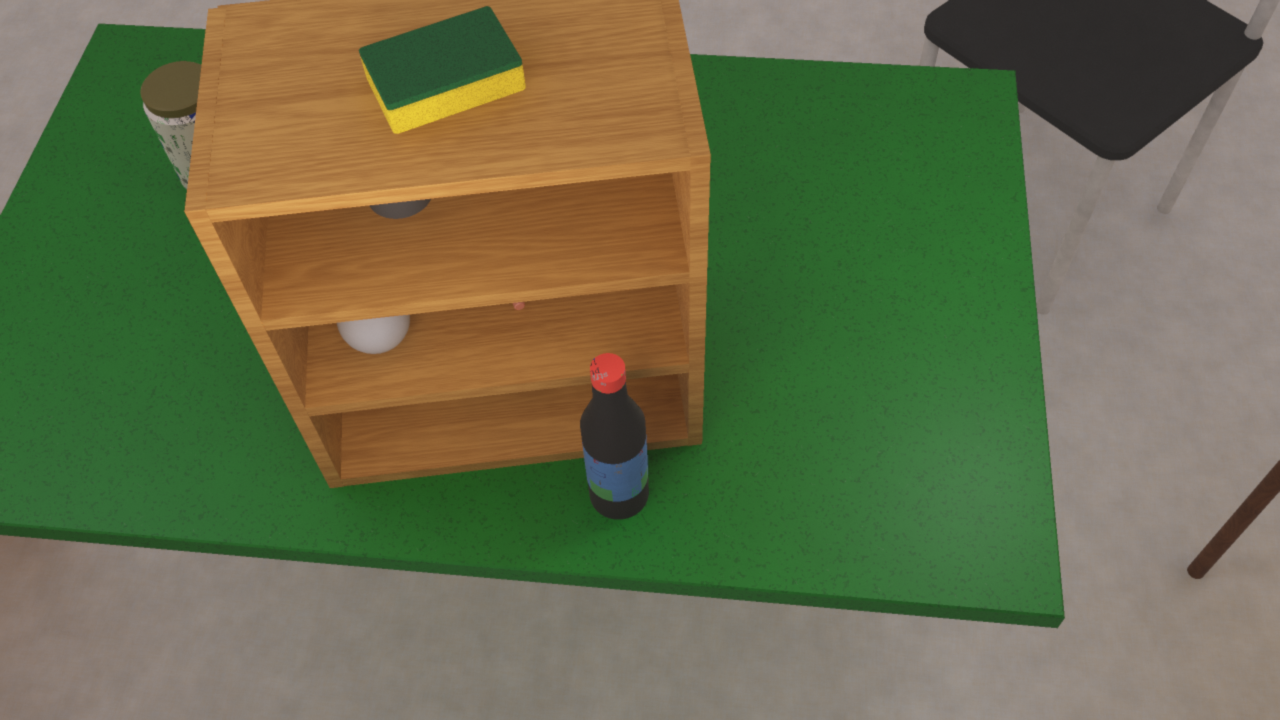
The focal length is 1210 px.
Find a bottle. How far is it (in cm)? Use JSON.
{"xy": [614, 442], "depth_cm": 108.1}
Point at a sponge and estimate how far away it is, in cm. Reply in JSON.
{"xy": [442, 69], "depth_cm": 90.1}
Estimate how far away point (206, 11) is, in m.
2.884
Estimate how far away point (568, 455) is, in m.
1.235
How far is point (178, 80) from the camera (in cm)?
135.7
